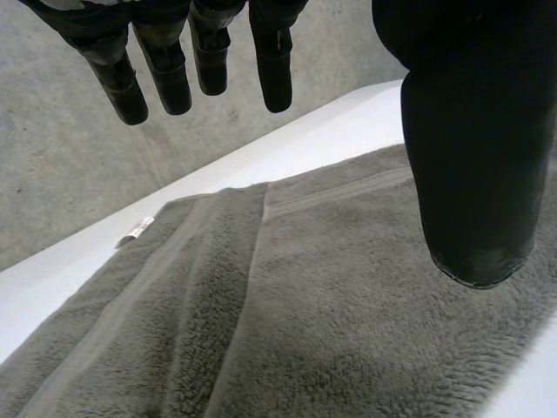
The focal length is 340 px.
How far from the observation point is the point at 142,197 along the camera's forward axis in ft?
2.152

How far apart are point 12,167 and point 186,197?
283 mm

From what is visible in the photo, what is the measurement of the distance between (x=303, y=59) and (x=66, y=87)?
0.546m

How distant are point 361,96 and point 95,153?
2.035 ft

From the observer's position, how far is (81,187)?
59.0 cm

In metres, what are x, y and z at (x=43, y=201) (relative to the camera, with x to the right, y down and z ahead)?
(-0.388, -0.017, 0.558)

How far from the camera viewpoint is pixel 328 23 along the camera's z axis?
908 mm

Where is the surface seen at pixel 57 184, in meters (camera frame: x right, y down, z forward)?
(-0.372, -0.046, 0.566)

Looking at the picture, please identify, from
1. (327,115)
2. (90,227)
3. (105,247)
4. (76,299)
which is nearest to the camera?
(76,299)

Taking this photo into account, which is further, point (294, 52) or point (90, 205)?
point (294, 52)

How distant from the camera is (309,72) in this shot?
34.84 inches

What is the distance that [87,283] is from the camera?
1.148 ft

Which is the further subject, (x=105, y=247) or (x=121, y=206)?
(x=121, y=206)

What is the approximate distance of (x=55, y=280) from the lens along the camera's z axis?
0.409 metres

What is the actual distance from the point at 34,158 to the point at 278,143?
0.422 m

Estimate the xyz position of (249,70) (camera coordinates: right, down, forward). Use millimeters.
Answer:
(-68, -322, 772)

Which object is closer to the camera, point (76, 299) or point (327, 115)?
point (76, 299)

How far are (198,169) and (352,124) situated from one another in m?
0.326

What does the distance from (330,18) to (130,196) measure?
694mm

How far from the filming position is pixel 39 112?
0.541m

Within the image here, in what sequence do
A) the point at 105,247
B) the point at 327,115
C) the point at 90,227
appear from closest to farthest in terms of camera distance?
the point at 105,247 < the point at 90,227 < the point at 327,115

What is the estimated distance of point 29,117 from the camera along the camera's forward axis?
1.747ft

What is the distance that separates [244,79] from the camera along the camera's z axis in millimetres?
768
